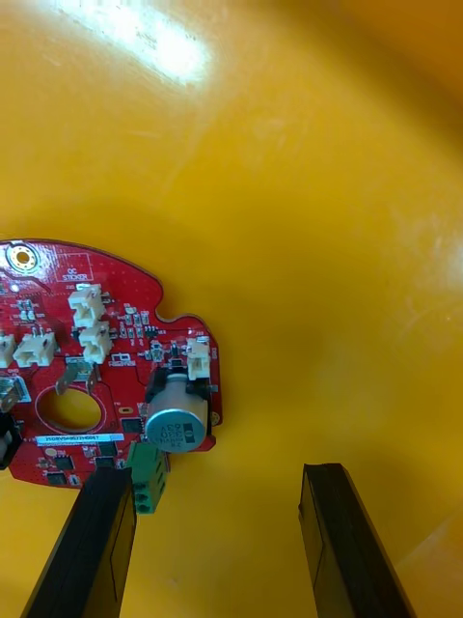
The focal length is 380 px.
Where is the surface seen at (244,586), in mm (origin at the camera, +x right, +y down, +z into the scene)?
(9, 116, 152)

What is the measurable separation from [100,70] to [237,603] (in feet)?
0.643

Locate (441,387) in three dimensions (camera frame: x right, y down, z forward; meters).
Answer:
(0.070, 0.028, 0.121)

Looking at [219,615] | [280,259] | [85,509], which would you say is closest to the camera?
[85,509]

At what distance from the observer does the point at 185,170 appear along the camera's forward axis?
0.099 m

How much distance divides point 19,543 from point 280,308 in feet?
0.439

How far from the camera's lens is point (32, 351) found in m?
0.094

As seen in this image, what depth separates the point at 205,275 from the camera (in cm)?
10.8

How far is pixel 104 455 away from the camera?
0.122m

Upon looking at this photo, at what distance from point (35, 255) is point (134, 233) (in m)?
0.026

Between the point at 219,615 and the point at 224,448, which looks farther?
the point at 219,615

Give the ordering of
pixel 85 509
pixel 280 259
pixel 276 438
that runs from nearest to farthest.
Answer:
pixel 85 509, pixel 280 259, pixel 276 438

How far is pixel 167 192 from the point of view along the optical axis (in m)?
0.101

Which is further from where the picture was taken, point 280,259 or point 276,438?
point 276,438

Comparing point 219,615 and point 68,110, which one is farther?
point 219,615

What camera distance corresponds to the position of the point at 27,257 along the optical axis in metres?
0.089

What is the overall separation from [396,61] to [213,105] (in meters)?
0.046

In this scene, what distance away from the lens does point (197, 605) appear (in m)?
0.155

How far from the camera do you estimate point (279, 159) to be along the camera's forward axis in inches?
3.87

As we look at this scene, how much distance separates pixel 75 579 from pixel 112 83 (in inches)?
4.22

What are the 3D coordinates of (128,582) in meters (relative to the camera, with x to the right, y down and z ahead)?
(-0.037, 0.113, 0.150)

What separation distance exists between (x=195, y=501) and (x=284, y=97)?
0.436ft

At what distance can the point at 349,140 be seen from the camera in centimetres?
9.7
